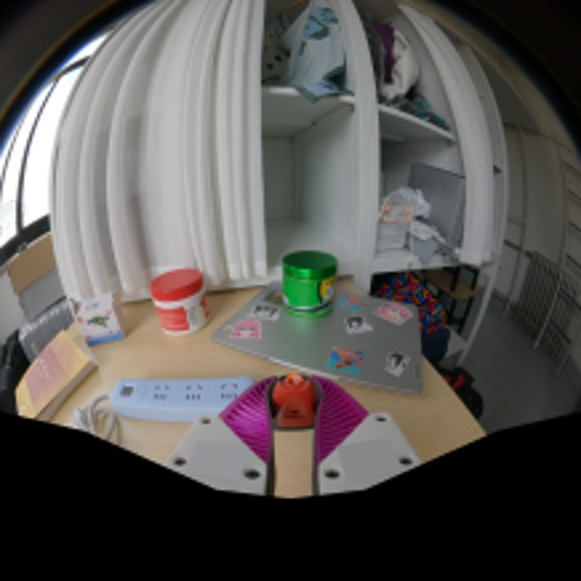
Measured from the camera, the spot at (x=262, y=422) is 9.2 centimetres away.
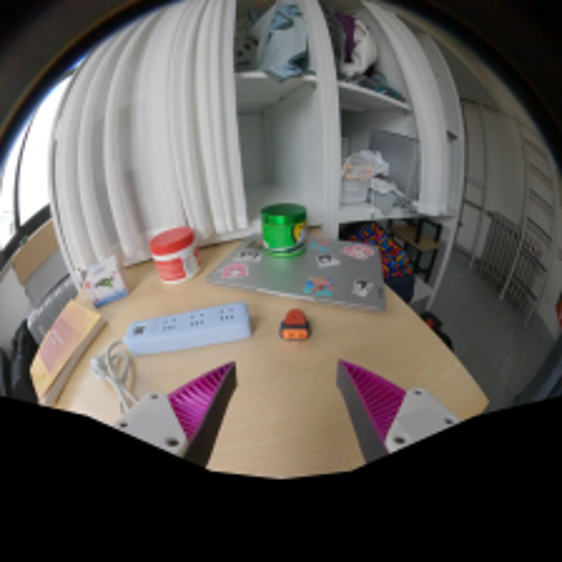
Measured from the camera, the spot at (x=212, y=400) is 9.8 centimetres away.
